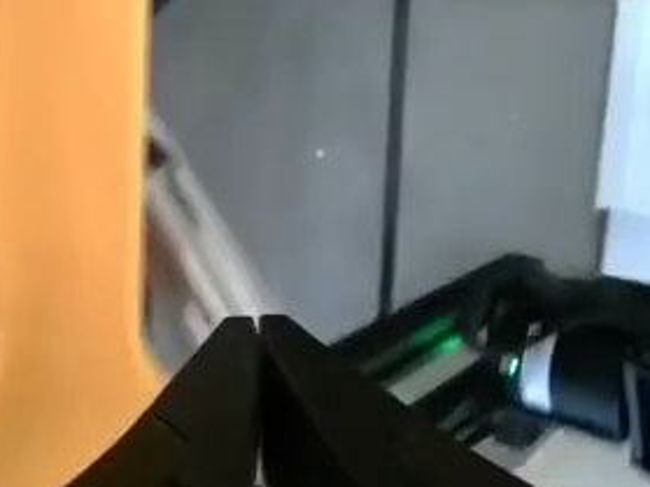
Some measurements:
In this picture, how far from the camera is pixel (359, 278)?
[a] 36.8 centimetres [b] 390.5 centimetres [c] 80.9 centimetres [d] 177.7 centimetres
[d]

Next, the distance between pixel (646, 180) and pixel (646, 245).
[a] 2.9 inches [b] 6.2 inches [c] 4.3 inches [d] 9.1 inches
[d]

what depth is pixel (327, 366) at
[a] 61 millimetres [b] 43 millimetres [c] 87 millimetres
[c]

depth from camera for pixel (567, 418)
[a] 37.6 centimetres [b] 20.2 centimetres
[a]

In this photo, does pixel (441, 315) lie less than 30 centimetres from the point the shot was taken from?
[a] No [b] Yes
[a]

